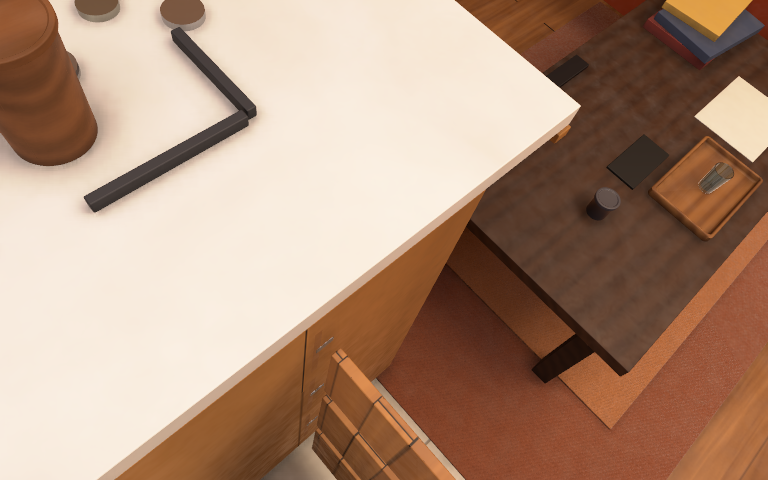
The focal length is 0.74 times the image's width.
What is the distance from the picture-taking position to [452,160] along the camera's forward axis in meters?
0.713

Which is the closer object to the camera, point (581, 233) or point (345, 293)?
point (345, 293)

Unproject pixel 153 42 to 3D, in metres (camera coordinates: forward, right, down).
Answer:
(0.733, -0.294, -0.252)

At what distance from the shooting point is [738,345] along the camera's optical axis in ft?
5.424

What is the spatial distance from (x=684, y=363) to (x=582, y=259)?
63.2 centimetres

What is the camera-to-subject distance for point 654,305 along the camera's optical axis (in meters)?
1.203

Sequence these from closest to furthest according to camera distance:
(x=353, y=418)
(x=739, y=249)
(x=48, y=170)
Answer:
(x=48, y=170) < (x=353, y=418) < (x=739, y=249)

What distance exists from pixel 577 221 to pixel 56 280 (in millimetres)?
1035

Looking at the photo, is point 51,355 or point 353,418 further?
point 353,418

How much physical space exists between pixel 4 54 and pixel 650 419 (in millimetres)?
1577

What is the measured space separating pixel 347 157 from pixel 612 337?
744mm

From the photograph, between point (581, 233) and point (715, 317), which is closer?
point (581, 233)

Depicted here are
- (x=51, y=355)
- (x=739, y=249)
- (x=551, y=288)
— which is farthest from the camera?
(x=739, y=249)

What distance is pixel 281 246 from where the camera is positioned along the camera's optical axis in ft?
2.051

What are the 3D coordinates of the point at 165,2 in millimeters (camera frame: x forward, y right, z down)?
(753, -286, -311)

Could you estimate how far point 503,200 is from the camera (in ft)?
4.178

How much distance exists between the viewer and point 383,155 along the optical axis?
70.2 cm

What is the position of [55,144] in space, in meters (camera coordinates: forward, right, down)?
(0.603, -0.344, -0.100)

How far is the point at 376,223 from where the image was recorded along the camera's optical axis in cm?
65.6

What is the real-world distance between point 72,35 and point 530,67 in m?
0.603

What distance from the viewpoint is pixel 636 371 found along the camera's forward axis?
156.2 cm

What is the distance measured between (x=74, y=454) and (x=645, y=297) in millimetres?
1084

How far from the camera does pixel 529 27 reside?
2.181 metres
